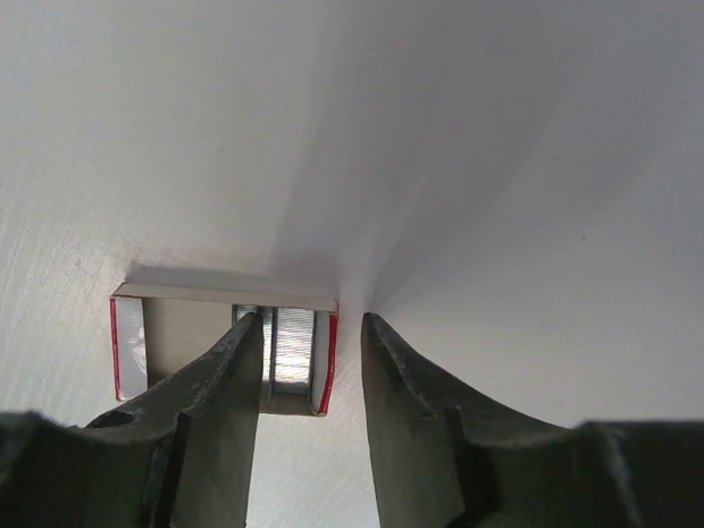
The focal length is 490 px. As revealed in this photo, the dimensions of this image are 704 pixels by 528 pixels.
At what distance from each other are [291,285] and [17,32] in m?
0.100

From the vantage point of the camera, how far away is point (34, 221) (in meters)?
0.138

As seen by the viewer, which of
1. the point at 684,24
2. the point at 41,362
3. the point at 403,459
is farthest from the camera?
the point at 41,362

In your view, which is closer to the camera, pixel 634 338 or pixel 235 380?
pixel 235 380

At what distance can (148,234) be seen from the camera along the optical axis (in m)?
0.142

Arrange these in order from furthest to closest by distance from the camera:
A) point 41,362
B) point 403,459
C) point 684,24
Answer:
point 41,362, point 684,24, point 403,459

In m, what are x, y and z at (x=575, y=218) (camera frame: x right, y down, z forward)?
(0.065, -0.013, 0.147)

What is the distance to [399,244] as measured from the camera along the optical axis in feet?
0.483

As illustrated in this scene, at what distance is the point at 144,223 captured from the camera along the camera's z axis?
0.140 m

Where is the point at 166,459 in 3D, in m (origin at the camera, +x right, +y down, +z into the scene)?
(-0.019, 0.019, 0.047)

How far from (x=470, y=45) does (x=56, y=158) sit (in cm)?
11.8

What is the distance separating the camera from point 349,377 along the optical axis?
0.163 m

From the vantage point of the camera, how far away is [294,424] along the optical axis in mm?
169

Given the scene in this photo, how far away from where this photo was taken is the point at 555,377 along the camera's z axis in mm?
167

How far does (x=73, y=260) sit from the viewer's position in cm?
14.3

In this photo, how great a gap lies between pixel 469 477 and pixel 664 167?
130mm

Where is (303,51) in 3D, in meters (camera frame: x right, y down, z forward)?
(-0.013, -0.055, 0.127)

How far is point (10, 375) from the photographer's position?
0.512 feet

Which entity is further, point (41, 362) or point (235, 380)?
point (41, 362)

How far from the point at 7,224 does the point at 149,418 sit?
105mm

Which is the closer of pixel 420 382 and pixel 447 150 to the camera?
pixel 420 382

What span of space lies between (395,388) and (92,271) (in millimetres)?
106
